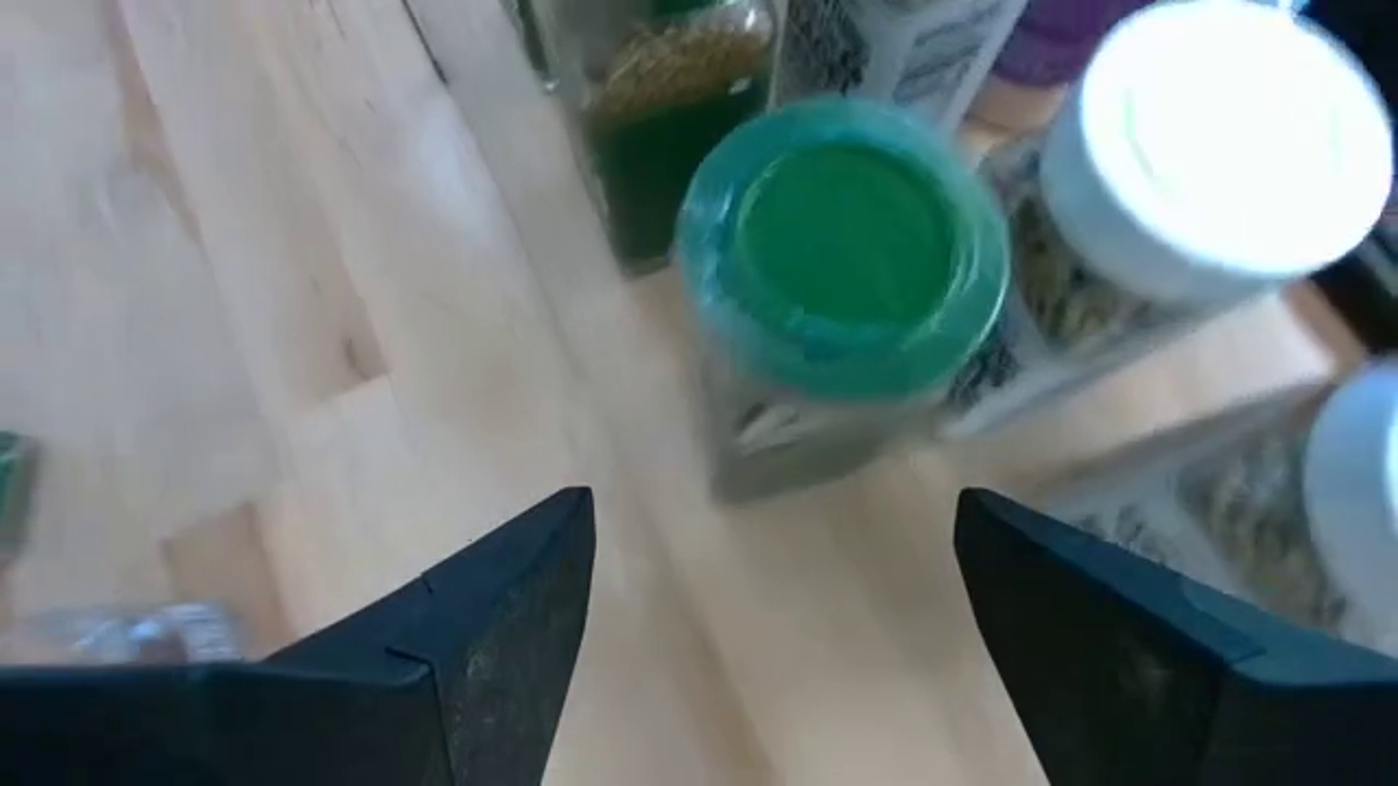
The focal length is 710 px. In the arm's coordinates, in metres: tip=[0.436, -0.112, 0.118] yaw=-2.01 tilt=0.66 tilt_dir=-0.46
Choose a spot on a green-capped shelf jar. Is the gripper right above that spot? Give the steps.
Green-capped shelf jar: pixel (842, 230)
Spot straight below the gripper: (747, 556)
Gap right in the picture ≈ 0.007 m
Gap up in the picture ≈ 0.034 m
Picture right, in the arm's axes = (cos(yaw), sin(yaw)) = (cos(-2.01), sin(-2.01)) = (-0.425, -0.905)
Picture up, in the arm's axes = (-sin(yaw), cos(yaw)) = (0.905, -0.425)
Move = gap right × picture right + gap up × picture up = 0.007 × (-0.425, -0.905) + 0.034 × (0.905, -0.425) = (0.028, -0.021) m
Goal = tip + move = (0.436, -0.112) + (0.028, -0.021) = (0.464, -0.133) m
Length of the move = √(0.028² + (-0.021)²) = 0.035 m
Lined up (within 0.02 m)? 0.035 ≥ 0.02, so no
